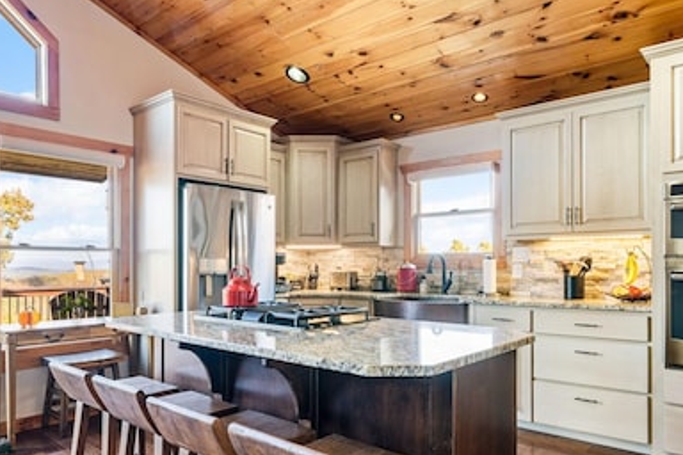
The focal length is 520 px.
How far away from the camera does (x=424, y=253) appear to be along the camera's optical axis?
5.09 metres

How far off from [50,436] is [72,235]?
1490mm

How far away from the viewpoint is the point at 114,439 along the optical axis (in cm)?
209

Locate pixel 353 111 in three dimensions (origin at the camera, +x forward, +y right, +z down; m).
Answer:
(4.94, 0.09, -1.06)

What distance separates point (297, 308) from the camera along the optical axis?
2.29 m

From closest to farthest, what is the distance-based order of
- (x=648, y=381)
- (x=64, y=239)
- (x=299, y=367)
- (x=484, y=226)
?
1. (x=299, y=367)
2. (x=648, y=381)
3. (x=64, y=239)
4. (x=484, y=226)

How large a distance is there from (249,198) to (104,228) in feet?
3.95

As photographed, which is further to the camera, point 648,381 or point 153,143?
point 153,143

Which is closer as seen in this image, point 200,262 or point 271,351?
point 271,351

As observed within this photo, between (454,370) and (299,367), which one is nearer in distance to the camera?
(454,370)

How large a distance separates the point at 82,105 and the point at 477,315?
134 inches

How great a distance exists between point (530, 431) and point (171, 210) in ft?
10.1

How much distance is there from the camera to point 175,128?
3.87 meters

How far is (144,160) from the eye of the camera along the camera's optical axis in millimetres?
4124

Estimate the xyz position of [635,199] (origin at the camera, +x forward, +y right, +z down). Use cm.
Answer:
(369, 197, -17)

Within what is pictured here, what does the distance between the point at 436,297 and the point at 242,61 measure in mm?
2563

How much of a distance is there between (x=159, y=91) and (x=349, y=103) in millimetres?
1675

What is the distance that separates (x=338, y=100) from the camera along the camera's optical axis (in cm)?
479

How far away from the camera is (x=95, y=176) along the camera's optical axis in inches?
159

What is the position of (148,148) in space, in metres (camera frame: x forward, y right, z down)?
(4.09, -1.55, -0.62)

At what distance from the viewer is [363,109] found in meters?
4.89

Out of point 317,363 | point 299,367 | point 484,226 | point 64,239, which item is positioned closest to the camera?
point 317,363

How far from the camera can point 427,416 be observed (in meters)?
1.59
